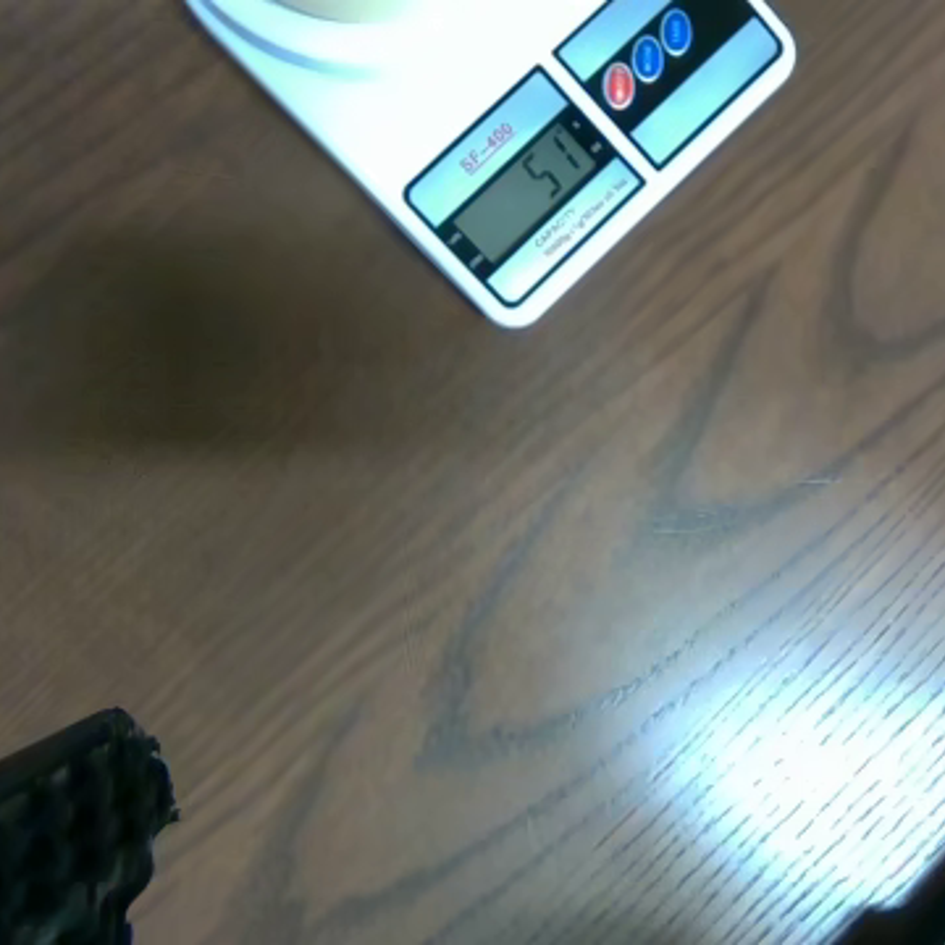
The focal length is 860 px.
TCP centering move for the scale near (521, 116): Left by 1.9 cm; up by 5.4 cm
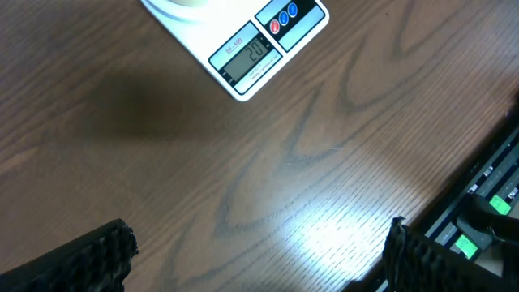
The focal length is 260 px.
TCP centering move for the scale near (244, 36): Left by 1.9 cm; up by 5.3 cm
